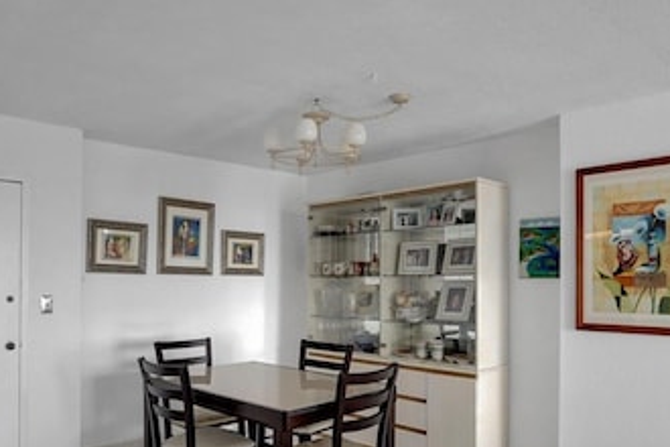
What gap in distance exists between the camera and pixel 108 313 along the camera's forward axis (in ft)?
14.1

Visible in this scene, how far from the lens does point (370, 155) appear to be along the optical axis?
195 inches

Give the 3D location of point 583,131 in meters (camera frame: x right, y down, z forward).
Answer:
(1.53, -0.55, 3.75)

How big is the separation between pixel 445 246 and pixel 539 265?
0.69 meters

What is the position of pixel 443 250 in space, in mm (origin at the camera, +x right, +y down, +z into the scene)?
(831, 231, 4493)

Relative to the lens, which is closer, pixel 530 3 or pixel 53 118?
pixel 530 3

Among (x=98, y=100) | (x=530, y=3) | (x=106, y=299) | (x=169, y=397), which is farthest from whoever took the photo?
(x=106, y=299)

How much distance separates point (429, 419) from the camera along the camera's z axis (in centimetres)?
418

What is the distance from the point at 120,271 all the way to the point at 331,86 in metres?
2.34

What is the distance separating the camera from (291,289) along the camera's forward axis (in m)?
5.58

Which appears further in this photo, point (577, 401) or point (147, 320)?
point (147, 320)

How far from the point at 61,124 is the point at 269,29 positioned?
2.16 meters

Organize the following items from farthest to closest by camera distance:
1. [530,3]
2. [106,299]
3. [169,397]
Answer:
[106,299], [169,397], [530,3]

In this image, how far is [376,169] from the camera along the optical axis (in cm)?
529

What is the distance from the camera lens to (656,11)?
8.16ft

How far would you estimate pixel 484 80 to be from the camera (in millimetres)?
3207

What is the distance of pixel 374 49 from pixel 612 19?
38.7 inches

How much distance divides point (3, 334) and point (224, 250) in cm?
198

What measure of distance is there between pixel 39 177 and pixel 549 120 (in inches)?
137

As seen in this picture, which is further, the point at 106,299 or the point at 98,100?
the point at 106,299

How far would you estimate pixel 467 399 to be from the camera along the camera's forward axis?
3.99 m

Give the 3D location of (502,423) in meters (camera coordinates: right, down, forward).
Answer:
(1.24, 1.50, 4.19)

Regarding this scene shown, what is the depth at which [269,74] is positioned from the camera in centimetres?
302
